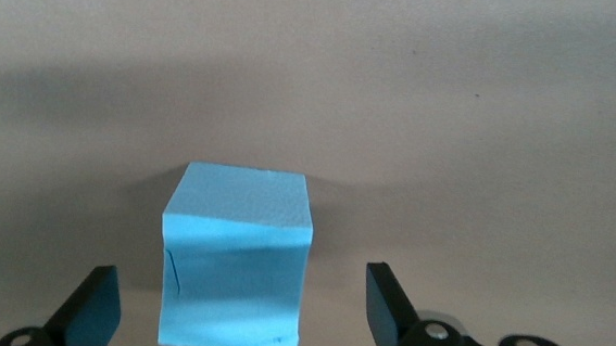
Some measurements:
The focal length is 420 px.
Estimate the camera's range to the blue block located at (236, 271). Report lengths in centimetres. The depth is 16.4 centimeters.
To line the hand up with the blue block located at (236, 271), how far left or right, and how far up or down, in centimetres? About 0.3 centimeters left and 0.0 centimeters up.
